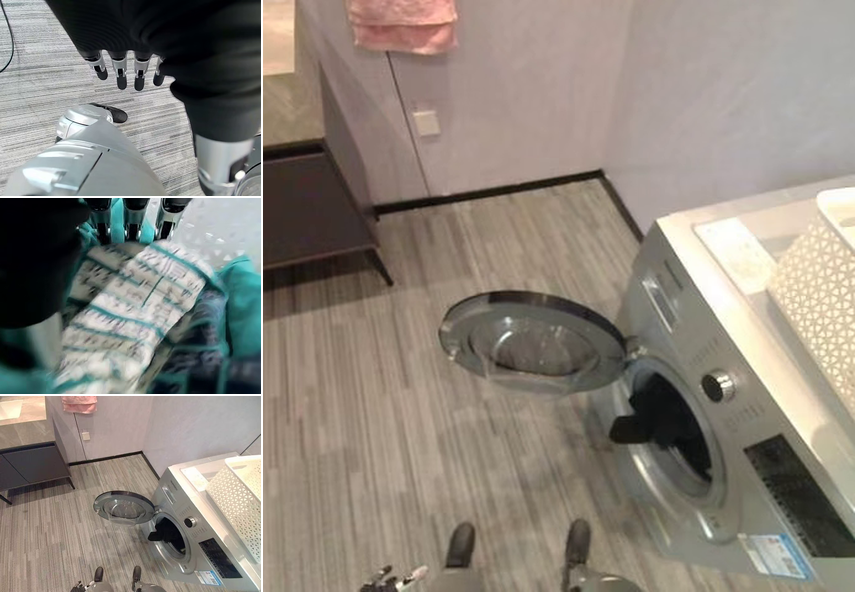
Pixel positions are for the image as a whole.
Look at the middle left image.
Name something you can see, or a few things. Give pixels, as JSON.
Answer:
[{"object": "basket", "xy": [260, 206]}]

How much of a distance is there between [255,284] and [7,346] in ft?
0.53

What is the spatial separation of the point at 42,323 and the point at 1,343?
0.86 inches

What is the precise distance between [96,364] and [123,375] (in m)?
0.01

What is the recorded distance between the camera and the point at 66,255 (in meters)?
0.06

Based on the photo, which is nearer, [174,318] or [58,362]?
[58,362]

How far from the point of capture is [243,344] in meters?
0.12

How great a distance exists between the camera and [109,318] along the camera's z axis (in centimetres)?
11.5

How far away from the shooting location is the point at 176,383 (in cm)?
9.7

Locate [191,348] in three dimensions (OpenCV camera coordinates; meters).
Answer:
(0.034, 0.029, 0.111)

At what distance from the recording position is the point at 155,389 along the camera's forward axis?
9.9 cm

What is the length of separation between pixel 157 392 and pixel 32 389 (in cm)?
5.9

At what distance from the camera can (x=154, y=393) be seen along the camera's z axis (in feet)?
0.32

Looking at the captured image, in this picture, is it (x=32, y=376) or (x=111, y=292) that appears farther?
(x=111, y=292)

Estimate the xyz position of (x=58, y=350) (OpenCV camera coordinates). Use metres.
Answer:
(-0.033, 0.025, 0.086)

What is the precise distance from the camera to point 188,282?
0.14 m

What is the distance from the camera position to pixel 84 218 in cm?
6.8
